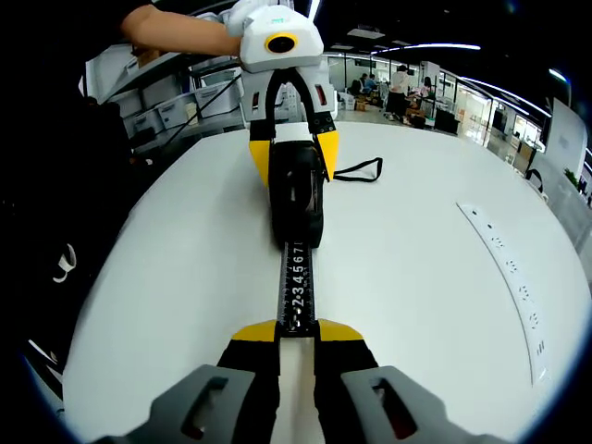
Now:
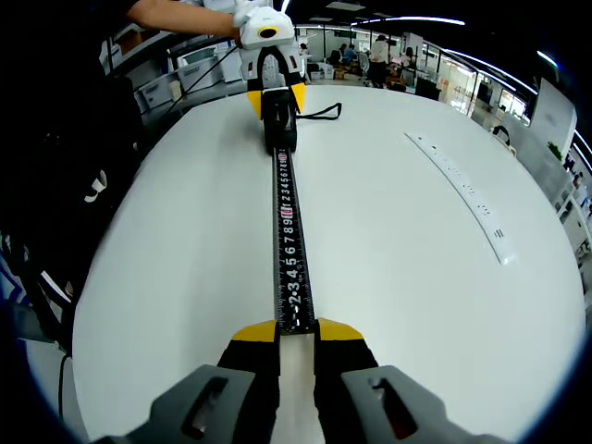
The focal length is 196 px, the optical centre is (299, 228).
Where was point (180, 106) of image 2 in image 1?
[196, 131]
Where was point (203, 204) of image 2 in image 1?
[184, 328]
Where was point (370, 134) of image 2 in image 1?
[420, 210]
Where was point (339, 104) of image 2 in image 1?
[378, 160]
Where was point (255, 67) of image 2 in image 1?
[263, 101]
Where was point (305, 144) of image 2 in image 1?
[335, 232]
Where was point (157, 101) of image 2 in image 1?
[173, 122]
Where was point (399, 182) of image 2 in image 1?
[458, 307]
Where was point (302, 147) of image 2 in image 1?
[330, 238]
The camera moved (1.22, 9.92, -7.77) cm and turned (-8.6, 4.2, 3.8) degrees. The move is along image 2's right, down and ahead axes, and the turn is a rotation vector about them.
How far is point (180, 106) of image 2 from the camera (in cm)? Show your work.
In image 1: (196, 131)
Lens distortion: too large to triangulate
Depth ≈ 90.8 cm
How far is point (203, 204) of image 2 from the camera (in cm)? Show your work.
In image 1: (184, 328)
Lens distortion: too large to triangulate
Depth ≈ 21.0 cm
